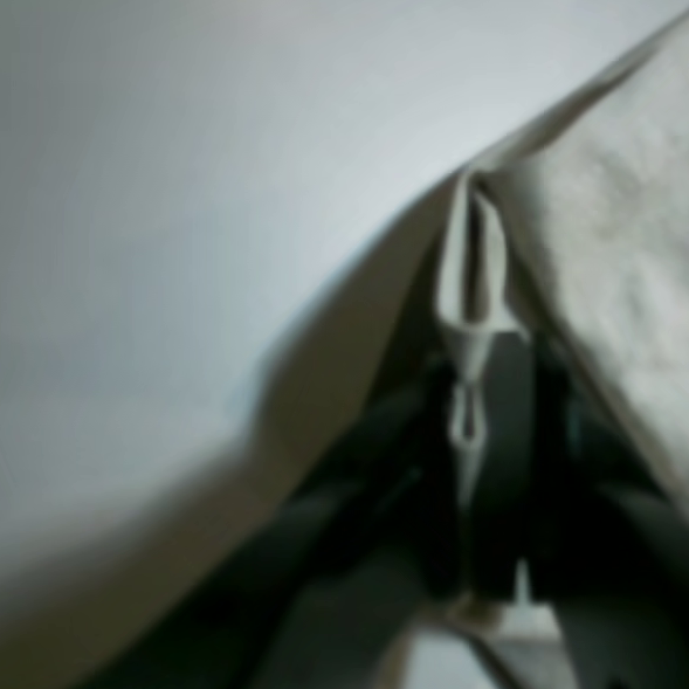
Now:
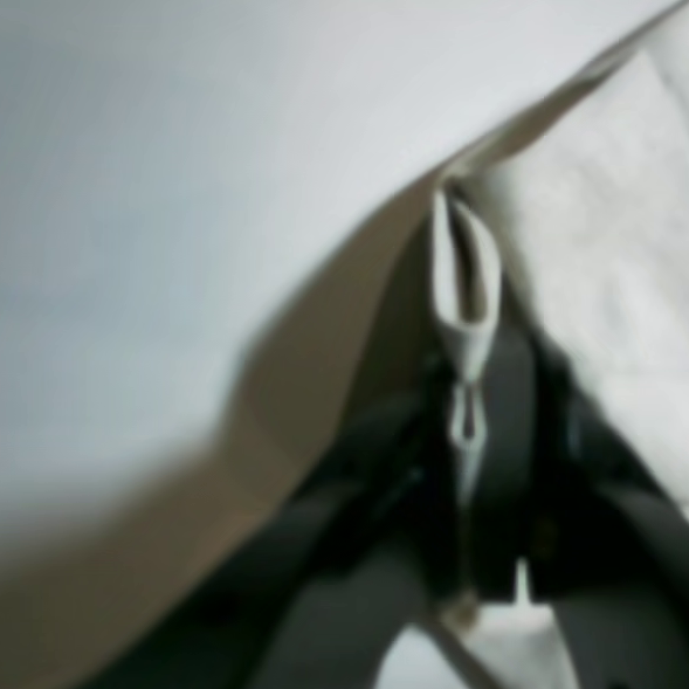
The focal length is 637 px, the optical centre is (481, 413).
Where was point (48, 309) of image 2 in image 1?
out of view
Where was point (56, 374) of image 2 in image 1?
out of view
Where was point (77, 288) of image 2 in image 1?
out of view
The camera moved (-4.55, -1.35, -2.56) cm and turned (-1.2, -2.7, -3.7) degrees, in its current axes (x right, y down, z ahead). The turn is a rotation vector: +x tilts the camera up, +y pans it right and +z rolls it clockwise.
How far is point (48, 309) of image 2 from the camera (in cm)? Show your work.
Match in image 1: out of view, so can't triangulate
Estimated depth ≈ 12.2 cm
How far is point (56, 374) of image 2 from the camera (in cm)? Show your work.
Match in image 1: out of view, so can't triangulate
Estimated depth ≈ 12.4 cm
